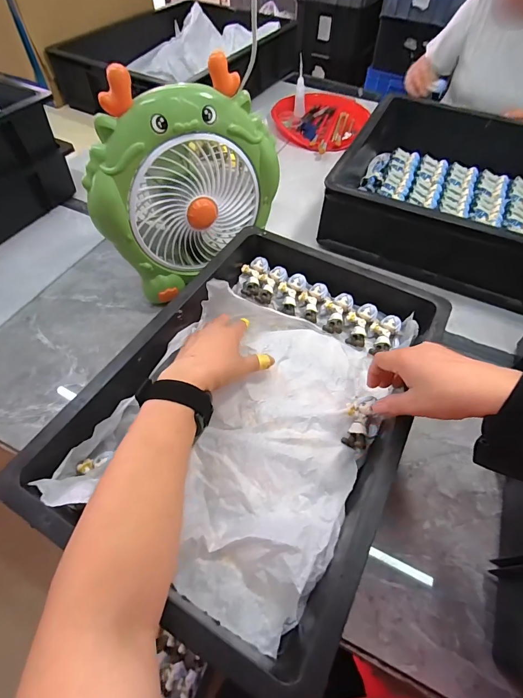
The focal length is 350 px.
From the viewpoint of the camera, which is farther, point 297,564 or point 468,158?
point 468,158

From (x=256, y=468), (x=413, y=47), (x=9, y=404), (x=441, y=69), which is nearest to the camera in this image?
(x=256, y=468)

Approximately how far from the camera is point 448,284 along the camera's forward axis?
1.952 ft

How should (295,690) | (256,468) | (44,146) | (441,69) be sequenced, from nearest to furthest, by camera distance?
(295,690) < (256,468) < (44,146) < (441,69)

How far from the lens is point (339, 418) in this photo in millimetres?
409

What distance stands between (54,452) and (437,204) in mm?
749

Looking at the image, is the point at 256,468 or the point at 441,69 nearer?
the point at 256,468

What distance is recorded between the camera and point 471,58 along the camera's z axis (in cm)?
92.3

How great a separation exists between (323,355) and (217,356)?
0.165 meters

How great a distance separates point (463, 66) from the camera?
951 mm

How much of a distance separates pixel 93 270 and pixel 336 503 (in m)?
0.514

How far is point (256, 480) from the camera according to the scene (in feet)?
1.181

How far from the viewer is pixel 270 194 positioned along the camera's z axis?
50.7cm

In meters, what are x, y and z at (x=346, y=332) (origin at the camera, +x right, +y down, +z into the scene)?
(0.121, -0.024, 0.496)

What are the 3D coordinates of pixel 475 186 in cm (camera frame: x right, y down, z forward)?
(43.7, -33.0, 71.0)

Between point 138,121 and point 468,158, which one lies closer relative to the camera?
point 138,121

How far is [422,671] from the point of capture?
305mm

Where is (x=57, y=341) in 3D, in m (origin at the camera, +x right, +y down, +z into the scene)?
(-0.290, -0.010, 0.496)

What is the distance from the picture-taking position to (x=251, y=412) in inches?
15.89

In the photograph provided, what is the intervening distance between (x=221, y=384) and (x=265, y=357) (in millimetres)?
86

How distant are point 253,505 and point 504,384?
24.9 cm

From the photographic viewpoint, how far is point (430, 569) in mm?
349

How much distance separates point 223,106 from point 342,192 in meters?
0.222
